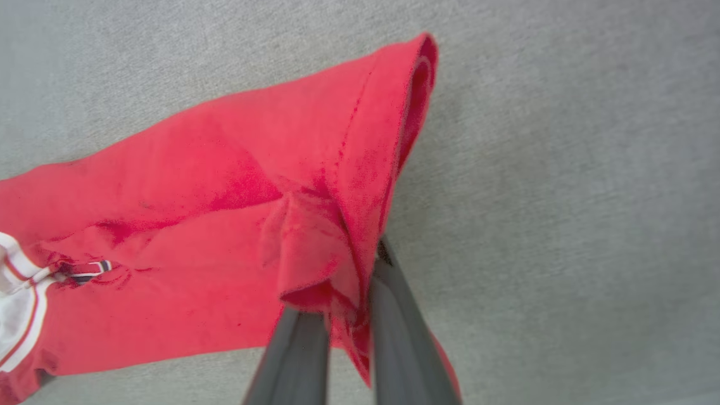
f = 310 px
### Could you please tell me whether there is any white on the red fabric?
Yes, there is.

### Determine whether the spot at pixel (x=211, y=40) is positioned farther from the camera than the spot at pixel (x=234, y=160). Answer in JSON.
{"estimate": true}

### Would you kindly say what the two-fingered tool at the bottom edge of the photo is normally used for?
Gripping and picking things up

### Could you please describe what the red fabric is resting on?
The red fabric is resting on a plain grey surface.

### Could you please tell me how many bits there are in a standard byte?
Eight bits

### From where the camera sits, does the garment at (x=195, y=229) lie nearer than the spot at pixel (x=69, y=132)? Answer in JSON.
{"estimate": true}

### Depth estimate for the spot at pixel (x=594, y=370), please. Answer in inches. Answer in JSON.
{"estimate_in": 5.6}

